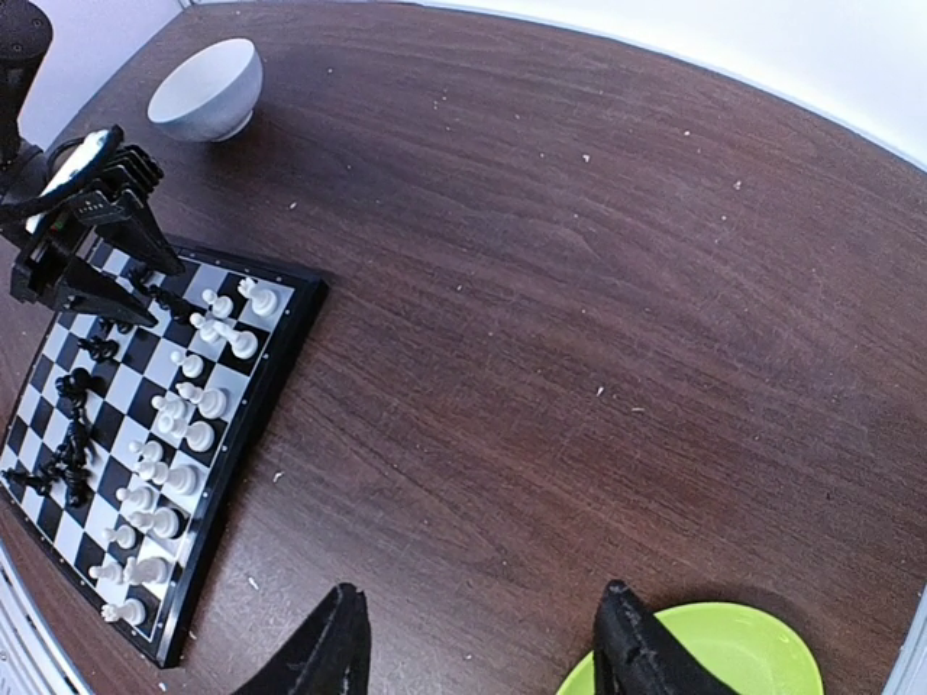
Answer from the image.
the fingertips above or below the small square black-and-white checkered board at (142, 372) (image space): below
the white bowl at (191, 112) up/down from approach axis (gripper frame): 0.132 m up
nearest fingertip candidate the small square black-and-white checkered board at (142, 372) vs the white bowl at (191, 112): the small square black-and-white checkered board
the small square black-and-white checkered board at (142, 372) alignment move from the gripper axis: 0.239 m left / 0.053 m down
